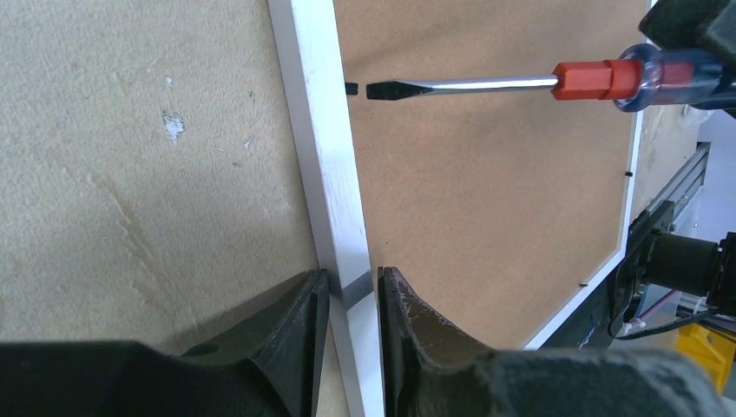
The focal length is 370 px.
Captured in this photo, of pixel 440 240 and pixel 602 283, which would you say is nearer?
pixel 440 240

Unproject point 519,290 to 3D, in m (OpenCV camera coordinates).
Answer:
(0.099, 0.053, 0.253)

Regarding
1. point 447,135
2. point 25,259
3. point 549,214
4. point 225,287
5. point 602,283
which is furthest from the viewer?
point 602,283

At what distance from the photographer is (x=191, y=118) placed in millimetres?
110

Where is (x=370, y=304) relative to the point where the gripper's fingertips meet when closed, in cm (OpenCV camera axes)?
(0.6, 1.4, 0.9)

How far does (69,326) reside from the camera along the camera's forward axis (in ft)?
0.328

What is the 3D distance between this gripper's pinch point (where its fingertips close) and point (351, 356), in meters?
0.038

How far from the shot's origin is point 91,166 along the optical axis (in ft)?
0.317

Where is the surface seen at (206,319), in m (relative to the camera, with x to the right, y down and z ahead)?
(-0.056, 0.036, 0.124)

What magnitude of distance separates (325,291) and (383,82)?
7.6cm

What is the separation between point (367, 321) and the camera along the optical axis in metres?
0.158

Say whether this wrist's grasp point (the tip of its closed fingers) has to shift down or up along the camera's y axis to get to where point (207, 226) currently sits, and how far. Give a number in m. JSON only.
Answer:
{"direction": "up", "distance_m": 0.020}

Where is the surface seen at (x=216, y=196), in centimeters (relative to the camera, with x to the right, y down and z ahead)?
(-5.0, -0.5, 11.9)

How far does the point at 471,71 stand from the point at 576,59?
113mm

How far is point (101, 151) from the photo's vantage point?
97 mm

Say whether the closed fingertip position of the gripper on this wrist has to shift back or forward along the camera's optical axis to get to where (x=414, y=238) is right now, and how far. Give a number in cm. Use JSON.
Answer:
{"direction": "forward", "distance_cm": 2.6}

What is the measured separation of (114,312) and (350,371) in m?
0.094

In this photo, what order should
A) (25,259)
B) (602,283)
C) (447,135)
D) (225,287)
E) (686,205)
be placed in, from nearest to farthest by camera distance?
(25,259)
(225,287)
(447,135)
(602,283)
(686,205)

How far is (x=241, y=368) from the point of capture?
0.053m

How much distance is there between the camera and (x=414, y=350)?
7.2 centimetres

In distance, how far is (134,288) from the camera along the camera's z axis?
109 millimetres

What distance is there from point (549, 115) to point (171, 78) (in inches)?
8.33

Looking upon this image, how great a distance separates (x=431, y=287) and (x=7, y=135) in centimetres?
16.4

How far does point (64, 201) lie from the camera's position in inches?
3.72

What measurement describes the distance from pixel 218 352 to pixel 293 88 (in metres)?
0.087

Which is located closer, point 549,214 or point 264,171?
point 264,171

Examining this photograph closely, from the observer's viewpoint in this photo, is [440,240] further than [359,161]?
Yes
